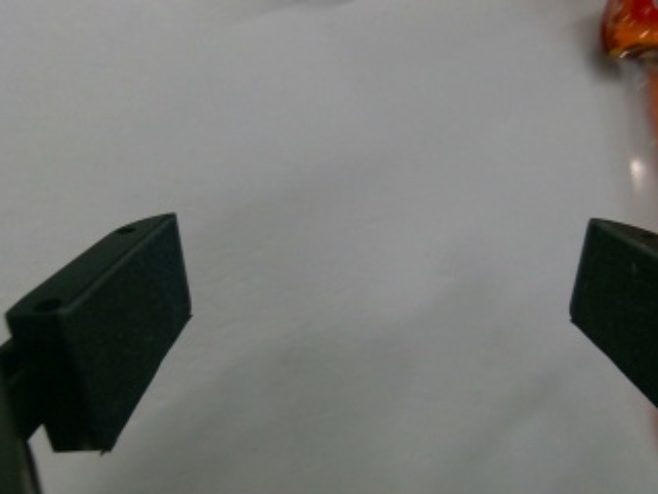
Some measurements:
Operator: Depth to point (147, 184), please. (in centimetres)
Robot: 16.6
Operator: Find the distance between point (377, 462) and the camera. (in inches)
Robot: 4.8
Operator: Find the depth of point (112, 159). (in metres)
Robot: 0.172
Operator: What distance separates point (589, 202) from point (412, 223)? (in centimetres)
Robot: 7.4
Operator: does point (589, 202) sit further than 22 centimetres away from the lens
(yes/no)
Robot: no
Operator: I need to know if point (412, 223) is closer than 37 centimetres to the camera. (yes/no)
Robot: yes
